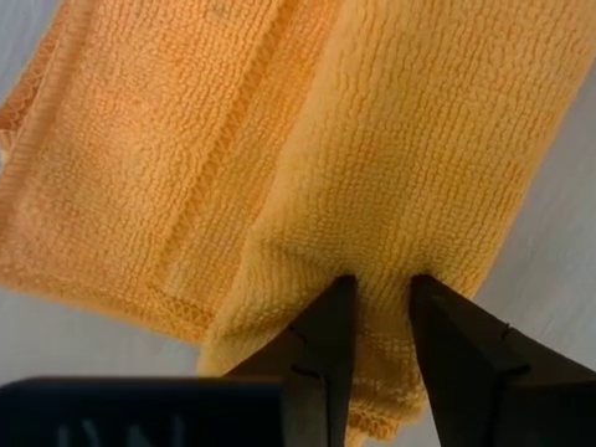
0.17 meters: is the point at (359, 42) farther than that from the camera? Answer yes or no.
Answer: no
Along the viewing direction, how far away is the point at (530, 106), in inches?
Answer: 3.6 inches
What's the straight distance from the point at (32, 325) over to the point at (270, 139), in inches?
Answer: 3.5 inches
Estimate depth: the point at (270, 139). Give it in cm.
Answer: 11.2 centimeters
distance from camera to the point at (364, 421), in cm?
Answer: 10.7 centimeters
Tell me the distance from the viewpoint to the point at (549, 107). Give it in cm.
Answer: 9.2 centimeters
